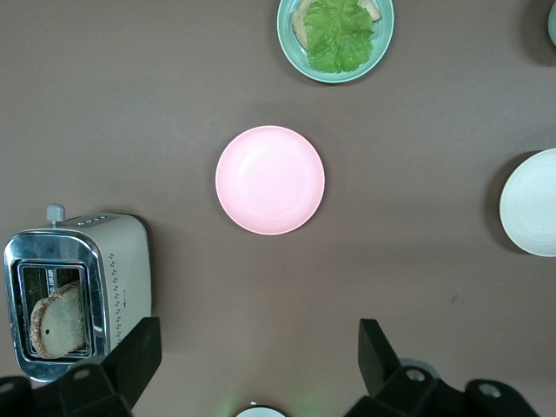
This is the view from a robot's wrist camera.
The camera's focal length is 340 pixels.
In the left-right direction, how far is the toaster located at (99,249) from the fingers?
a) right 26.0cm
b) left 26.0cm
b) left 26.0cm

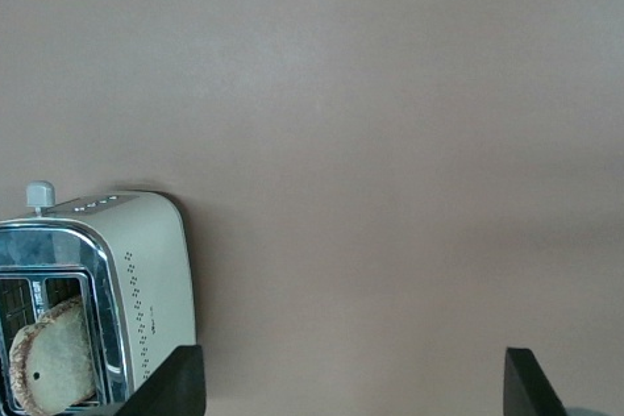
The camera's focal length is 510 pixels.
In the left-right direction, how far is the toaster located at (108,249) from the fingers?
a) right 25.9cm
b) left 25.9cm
b) left 25.9cm

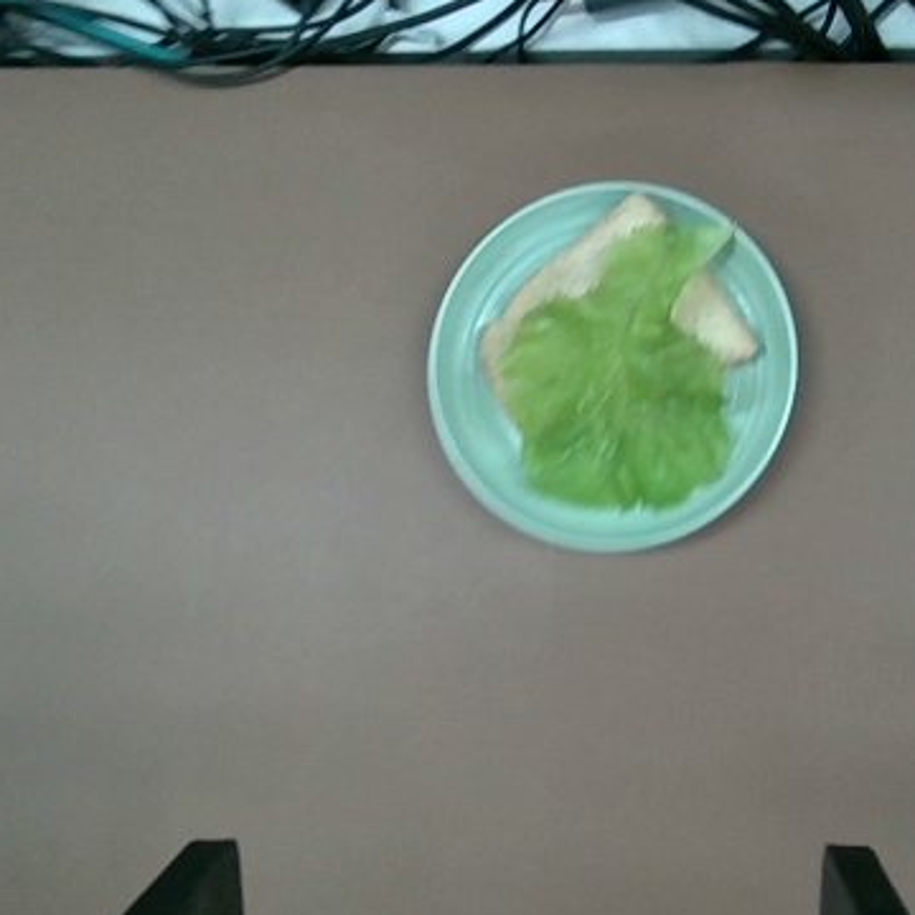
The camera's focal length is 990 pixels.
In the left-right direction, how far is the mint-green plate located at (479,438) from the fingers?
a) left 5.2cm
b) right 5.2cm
a) left 5.2cm

